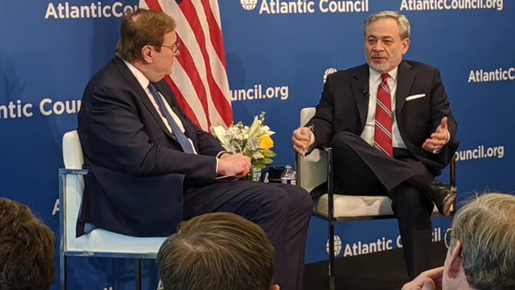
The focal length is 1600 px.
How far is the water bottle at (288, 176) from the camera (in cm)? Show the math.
Edges: (288, 164), (288, 184)
True size: about 10.0 cm
Size in pixels = 184 - 164 = 20 px
Distance from the camera = focal length * true size / size in pixels = 1600 * 10.0 / 20 = 800.0 cm
